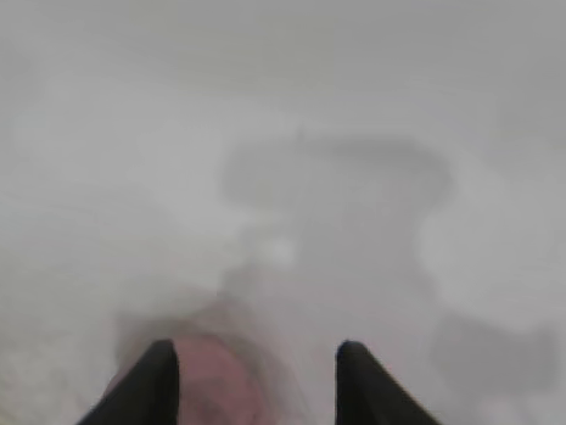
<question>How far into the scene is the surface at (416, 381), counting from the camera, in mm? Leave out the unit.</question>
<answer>222</answer>
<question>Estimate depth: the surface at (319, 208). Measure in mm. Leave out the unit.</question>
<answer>228</answer>
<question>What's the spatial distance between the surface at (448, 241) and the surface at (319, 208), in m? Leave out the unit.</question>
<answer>0.047</answer>
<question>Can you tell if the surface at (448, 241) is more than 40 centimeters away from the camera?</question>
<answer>Nope</answer>
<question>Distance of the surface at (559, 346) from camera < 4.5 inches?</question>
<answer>Nope</answer>
